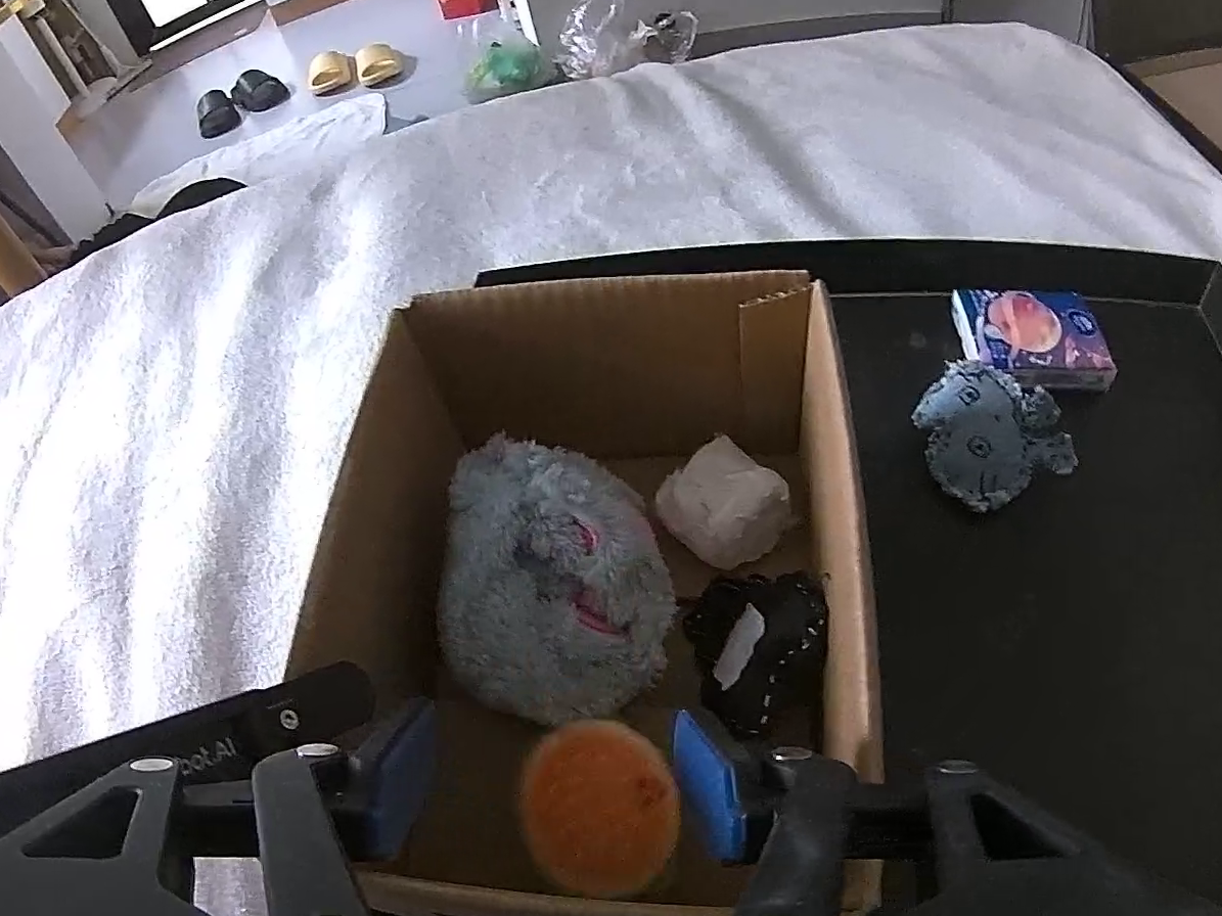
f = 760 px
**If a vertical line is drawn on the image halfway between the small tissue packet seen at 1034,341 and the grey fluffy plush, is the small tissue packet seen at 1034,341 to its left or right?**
right

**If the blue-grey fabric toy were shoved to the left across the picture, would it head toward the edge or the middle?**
the middle

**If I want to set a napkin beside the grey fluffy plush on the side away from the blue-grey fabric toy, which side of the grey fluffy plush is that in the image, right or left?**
left

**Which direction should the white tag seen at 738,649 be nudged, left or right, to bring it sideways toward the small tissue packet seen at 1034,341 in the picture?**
right

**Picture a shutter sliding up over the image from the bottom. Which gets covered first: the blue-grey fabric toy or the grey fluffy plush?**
the grey fluffy plush

